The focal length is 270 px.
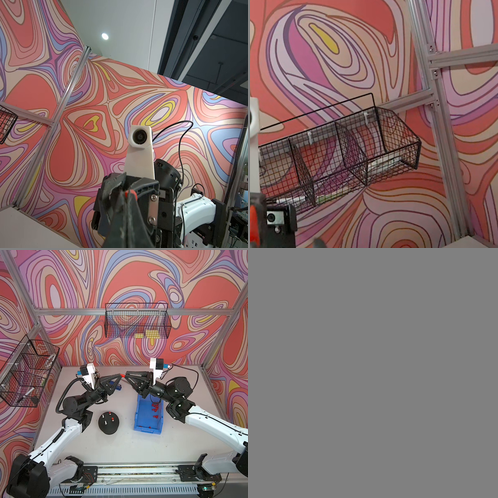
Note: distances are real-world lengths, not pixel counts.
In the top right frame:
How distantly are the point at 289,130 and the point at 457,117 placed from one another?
0.451 meters

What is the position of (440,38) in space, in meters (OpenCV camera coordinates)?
(0.157, -0.209, 0.761)

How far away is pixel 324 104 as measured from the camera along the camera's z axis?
2.185 feet

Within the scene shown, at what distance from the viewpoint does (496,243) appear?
0.849m

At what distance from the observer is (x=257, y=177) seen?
0.669ft

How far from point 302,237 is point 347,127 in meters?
0.290

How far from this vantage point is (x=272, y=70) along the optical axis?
1.936 ft

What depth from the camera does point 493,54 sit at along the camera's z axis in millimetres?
660

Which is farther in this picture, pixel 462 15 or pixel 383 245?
pixel 383 245

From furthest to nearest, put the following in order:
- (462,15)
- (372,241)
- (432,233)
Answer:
(432,233)
(372,241)
(462,15)

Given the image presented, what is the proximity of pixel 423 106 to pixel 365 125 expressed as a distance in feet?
0.634

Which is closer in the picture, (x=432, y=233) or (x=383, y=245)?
(x=383, y=245)

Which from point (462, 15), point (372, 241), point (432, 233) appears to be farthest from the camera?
point (432, 233)

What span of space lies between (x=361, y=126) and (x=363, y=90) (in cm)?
8.8

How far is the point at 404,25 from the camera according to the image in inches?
29.78

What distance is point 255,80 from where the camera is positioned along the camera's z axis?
0.572 meters

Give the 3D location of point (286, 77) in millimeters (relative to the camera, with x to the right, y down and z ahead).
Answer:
(-208, -105, 610)

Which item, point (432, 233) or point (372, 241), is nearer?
point (372, 241)

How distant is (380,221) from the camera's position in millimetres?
796

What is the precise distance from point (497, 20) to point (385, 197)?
47.0cm

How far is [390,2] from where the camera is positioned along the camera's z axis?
2.387ft

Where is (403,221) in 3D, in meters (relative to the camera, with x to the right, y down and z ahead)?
(0.068, 0.252, 0.832)

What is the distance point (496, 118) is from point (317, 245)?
70.0 cm
